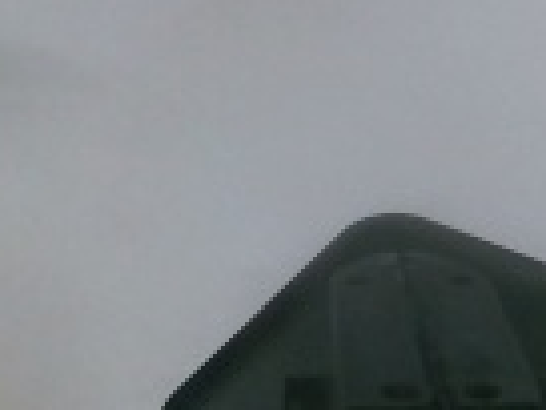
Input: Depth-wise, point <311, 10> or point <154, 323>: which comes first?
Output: point <154, 323>
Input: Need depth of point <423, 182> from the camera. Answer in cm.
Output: about 24.1cm
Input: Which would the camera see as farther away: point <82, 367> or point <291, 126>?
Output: point <291, 126>
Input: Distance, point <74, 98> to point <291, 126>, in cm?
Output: about 7.8cm
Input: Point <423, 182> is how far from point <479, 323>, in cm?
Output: about 15.5cm
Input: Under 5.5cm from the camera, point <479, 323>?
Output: no
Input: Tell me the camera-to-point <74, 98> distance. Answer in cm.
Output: about 30.0cm
